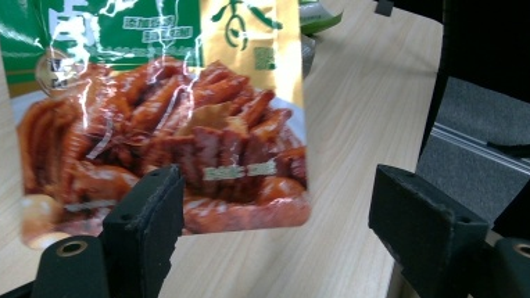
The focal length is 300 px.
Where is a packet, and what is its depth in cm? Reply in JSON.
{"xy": [156, 83], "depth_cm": 16.4}
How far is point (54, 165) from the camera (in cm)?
15.9
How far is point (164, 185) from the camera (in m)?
0.085
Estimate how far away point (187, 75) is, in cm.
16.7
